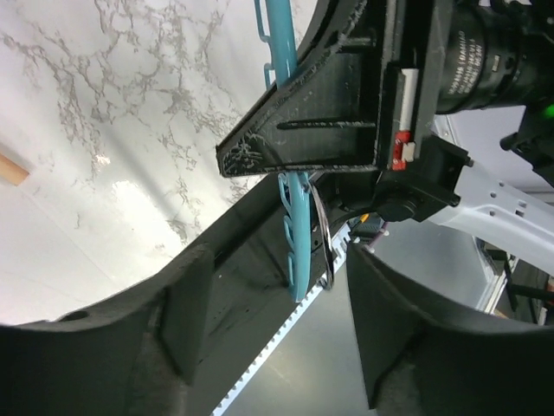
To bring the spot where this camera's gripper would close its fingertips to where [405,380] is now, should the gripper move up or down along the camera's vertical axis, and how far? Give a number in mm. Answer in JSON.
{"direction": "down", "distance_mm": 21}

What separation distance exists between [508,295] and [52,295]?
3.46 m

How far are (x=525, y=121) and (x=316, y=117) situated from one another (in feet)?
0.47

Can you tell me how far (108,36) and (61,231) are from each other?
0.539 ft

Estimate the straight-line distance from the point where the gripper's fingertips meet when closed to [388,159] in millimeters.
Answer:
72

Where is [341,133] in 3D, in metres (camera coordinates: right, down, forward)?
(0.031, -0.040, 0.177)

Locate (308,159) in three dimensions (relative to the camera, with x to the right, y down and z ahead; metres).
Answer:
(0.014, -0.026, 0.179)

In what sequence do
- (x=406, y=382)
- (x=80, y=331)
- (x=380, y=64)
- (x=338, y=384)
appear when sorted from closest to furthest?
(x=80, y=331) < (x=406, y=382) < (x=380, y=64) < (x=338, y=384)

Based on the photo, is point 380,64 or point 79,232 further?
point 79,232

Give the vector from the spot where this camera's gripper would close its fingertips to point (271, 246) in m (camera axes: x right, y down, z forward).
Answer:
(-0.010, 0.024, 0.239)

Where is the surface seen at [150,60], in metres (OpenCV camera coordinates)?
(-0.117, -0.133, 0.300)

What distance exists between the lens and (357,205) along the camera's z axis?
1.374 ft

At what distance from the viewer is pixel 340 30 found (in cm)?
14.8

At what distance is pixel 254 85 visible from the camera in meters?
0.37

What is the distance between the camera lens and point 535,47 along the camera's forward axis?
177 millimetres

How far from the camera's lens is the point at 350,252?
0.14 metres

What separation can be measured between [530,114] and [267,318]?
308 mm

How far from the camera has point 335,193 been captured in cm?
43.3

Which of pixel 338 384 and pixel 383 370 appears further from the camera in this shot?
pixel 338 384

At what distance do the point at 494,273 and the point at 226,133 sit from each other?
0.74 m

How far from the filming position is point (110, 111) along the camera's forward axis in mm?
283

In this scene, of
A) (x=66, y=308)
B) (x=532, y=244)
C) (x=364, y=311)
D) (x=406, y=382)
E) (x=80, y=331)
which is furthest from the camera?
(x=532, y=244)

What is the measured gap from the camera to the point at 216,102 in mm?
341

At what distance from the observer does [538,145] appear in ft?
0.66

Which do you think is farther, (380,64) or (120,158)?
(120,158)

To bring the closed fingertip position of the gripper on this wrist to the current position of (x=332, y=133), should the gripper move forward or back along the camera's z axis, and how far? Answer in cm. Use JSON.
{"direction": "forward", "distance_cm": 2.7}

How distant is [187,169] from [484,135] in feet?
1.81
